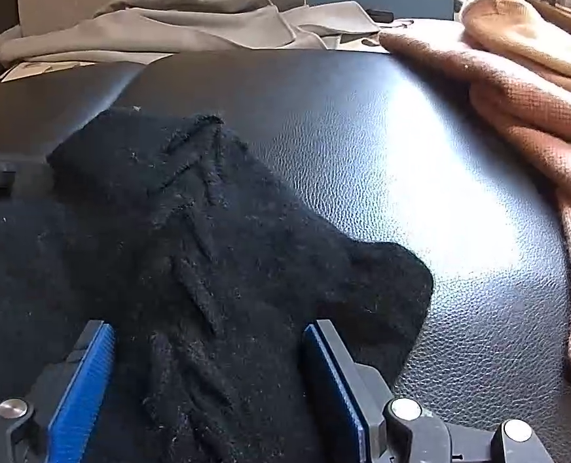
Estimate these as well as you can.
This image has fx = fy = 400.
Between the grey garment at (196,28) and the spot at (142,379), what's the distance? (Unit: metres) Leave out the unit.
0.764

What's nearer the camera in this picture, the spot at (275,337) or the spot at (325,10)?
spot at (275,337)

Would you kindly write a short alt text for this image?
Gripper fingers reaching over a rumpled black cloth, with other fabrics nearby.

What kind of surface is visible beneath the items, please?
A shiny, black leather-like surface

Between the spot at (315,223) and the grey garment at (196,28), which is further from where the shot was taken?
grey garment at (196,28)

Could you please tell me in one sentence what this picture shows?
A gripper with two blue-edged fingers is positioned over a crumpled black cloth, with a beige cloth behind it and an orange-brown cloth to the right.

